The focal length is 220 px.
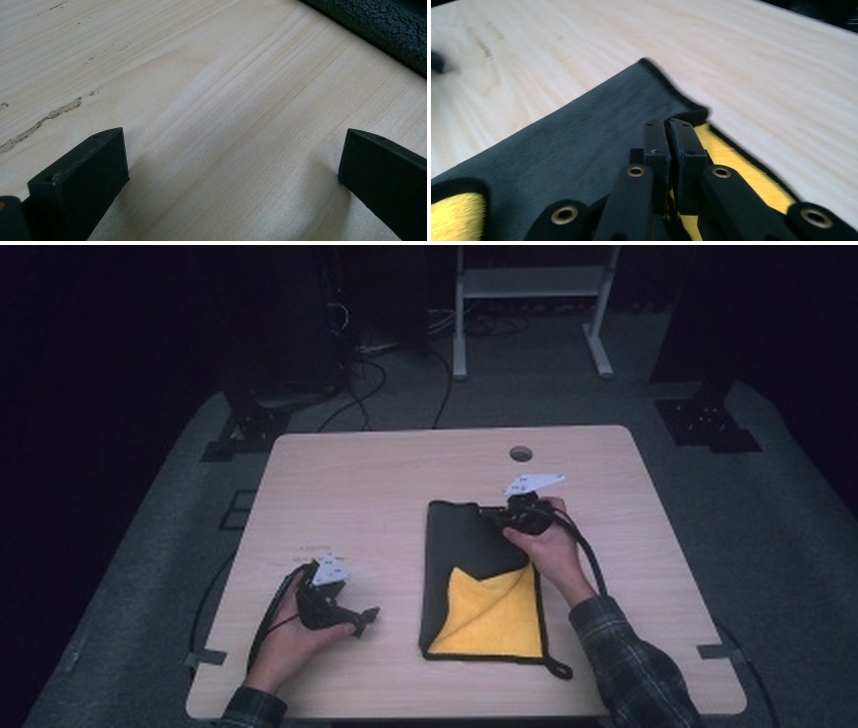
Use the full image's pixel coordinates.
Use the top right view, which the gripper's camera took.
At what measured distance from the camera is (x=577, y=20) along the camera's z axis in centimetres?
30.2

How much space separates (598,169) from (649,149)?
8.3 centimetres

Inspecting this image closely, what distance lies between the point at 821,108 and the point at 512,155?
25.4 centimetres

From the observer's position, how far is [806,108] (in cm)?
19.0

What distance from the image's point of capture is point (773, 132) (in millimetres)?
176

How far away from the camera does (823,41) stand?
0.248m

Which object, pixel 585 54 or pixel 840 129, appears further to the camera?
pixel 585 54

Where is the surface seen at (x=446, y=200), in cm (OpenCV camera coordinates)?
(-10.1, 4.1, 11.1)

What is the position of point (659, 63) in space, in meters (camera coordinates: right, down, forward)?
(0.017, -0.062, 0.235)

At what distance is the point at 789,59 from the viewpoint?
0.231 meters

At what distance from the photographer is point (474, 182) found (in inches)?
4.70

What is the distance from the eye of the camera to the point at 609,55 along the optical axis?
0.248 metres

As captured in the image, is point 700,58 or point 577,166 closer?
point 577,166

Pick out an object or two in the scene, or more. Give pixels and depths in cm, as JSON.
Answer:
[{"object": "black cloth", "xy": [582, 145], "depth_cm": 16.5}]

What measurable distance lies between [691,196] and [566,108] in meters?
0.137

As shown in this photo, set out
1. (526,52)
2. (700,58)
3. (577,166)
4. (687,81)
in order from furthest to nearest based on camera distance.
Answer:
(526,52), (700,58), (687,81), (577,166)

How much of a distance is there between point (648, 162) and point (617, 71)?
170 mm

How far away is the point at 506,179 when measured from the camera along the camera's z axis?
0.487 feet
